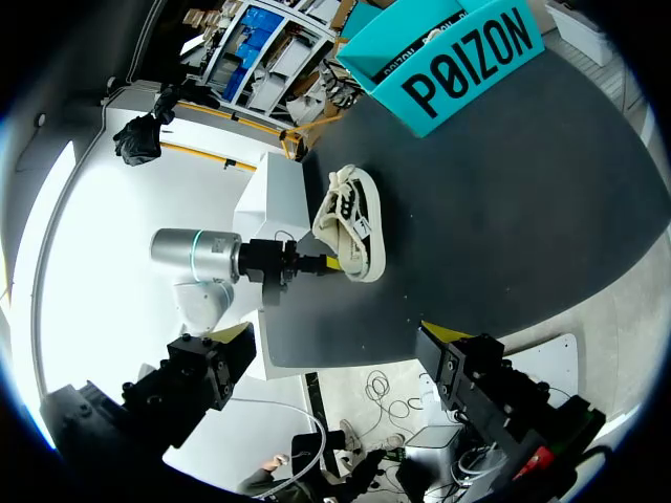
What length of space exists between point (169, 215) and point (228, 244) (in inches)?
63.53

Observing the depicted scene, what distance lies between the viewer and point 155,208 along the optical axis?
133.6 centimetres

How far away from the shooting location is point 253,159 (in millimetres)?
2225

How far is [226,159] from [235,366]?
1.67 metres

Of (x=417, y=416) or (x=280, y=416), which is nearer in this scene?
(x=417, y=416)

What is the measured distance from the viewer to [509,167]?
245mm

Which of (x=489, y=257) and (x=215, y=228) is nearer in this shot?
(x=489, y=257)

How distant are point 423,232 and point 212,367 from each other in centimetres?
36.2

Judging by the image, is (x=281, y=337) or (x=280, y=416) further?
(x=280, y=416)

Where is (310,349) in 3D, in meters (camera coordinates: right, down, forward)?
(-0.073, 0.274, 0.559)

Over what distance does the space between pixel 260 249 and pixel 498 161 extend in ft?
1.40

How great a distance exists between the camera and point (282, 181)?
2.140 feet

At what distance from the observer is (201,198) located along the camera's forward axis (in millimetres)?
1653

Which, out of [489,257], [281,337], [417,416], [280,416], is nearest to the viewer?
[489,257]

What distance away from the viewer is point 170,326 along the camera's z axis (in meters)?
1.15

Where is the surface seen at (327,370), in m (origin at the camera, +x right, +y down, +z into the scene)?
(-0.080, 0.969, 1.583)

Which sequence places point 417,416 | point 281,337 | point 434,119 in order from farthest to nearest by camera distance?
point 417,416, point 281,337, point 434,119

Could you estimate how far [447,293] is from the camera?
1.018ft

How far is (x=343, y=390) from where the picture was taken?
142.0 centimetres

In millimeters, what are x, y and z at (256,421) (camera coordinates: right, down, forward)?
(-618, 1314, 1216)

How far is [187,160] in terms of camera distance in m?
1.64

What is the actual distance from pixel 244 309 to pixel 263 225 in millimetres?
1252

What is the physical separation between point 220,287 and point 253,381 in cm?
140.6
